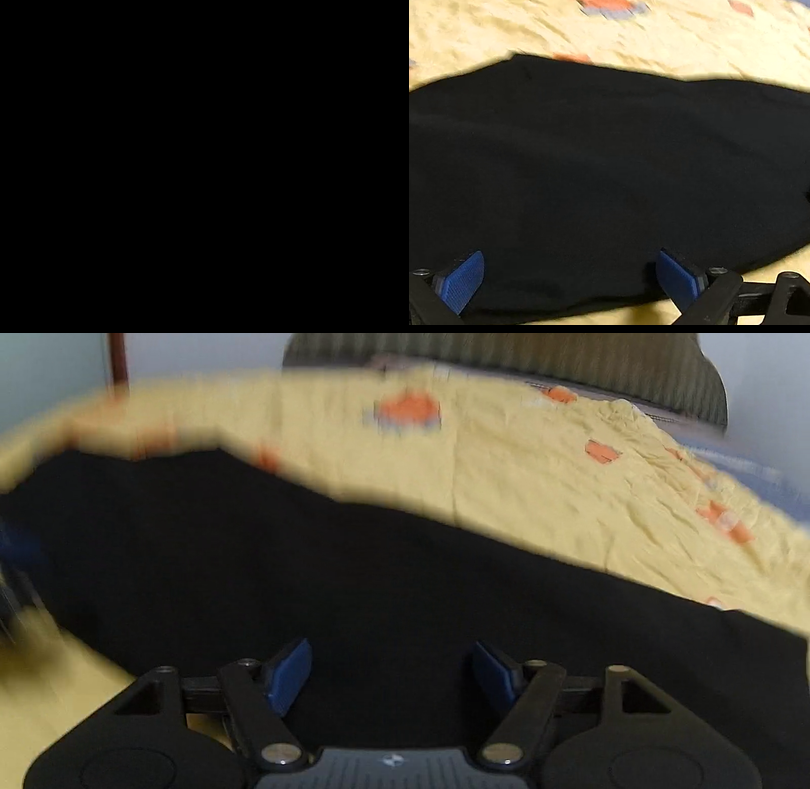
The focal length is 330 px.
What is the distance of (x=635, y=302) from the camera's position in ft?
0.50

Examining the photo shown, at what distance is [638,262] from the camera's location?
0.16m

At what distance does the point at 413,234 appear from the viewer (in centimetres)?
15.9

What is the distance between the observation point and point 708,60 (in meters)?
0.35

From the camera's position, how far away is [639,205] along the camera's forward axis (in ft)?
0.62

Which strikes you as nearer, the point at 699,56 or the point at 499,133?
the point at 499,133

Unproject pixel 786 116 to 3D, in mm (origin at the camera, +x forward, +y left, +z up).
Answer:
(275, -167, 44)

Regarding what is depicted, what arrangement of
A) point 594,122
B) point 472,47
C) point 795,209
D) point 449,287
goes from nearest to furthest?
1. point 449,287
2. point 795,209
3. point 594,122
4. point 472,47

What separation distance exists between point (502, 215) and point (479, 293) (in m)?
0.05

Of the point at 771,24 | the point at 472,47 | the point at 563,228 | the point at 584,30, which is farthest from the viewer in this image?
the point at 771,24

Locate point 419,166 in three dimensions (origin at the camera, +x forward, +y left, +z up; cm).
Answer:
(19.1, 12.4, -0.2)

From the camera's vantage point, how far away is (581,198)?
19.0 cm

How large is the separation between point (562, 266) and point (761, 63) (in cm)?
34.5

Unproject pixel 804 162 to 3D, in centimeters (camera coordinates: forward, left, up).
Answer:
(23.4, -15.8, 0.2)

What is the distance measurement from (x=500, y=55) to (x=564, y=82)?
11.0 centimetres

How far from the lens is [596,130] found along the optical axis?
0.763 ft

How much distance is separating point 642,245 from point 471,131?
0.14 meters

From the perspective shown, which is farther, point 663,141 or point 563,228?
point 663,141

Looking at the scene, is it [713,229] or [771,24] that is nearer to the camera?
[713,229]

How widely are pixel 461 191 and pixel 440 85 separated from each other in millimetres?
122

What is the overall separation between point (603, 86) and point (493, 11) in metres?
0.27

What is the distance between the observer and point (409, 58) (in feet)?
1.07

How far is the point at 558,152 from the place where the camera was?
21.3 cm
